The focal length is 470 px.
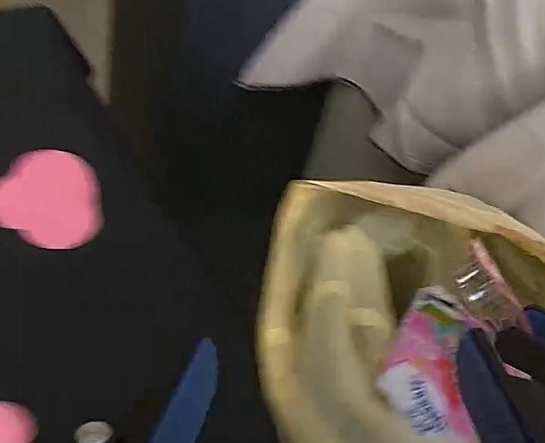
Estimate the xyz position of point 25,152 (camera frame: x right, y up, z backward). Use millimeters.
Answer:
(-152, 42, -254)

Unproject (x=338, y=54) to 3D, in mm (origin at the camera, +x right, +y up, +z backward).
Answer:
(61, 160, -425)

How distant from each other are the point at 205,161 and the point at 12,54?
0.831ft

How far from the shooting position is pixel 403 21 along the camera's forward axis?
370 mm

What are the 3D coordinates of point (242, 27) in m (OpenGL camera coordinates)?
(-0.031, 0.178, -0.405)

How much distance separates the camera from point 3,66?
0.30 meters

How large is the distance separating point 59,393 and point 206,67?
13.18 inches

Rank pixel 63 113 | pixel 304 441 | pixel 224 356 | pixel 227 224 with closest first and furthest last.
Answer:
pixel 304 441 → pixel 224 356 → pixel 63 113 → pixel 227 224

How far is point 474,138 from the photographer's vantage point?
297mm

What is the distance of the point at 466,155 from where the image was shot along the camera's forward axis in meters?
0.28

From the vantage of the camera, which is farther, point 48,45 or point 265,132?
point 265,132

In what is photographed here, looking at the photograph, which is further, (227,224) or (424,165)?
(227,224)

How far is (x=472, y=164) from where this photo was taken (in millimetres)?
281

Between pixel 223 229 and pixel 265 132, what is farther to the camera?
pixel 223 229

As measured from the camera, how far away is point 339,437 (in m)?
0.17

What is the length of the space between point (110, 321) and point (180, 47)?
0.29 m

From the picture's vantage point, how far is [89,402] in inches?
6.75

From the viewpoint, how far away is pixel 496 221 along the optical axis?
242 mm

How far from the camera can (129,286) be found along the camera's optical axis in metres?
0.21

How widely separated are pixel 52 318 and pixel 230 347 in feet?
0.27

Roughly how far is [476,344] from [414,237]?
16.4cm

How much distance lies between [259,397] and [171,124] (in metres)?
0.34

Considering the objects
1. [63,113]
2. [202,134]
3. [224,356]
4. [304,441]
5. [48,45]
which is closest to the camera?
[304,441]
